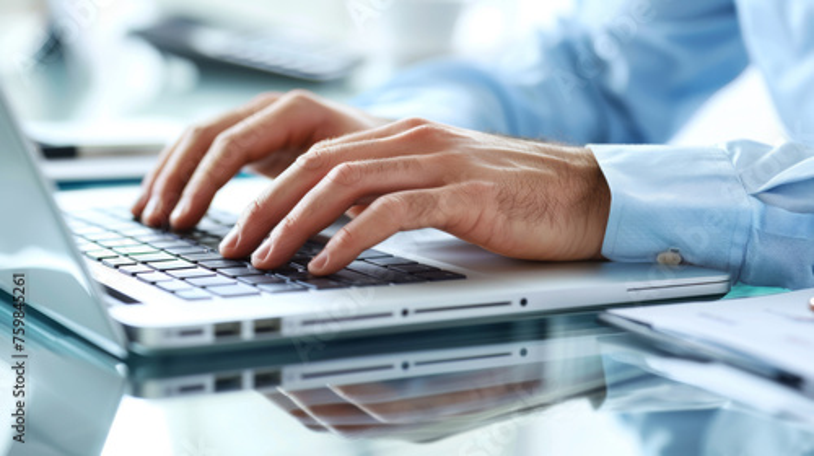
Looking at this photo, what's the depth of the shirt cuff at column 674, row 206? Give it in cm. Format: JSON -> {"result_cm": 64.8}
how far apart the shirt cuff at column 674, row 206 and the laptop keyboard at column 215, row 271
Give it in cm. Format: JSON -> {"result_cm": 21.1}
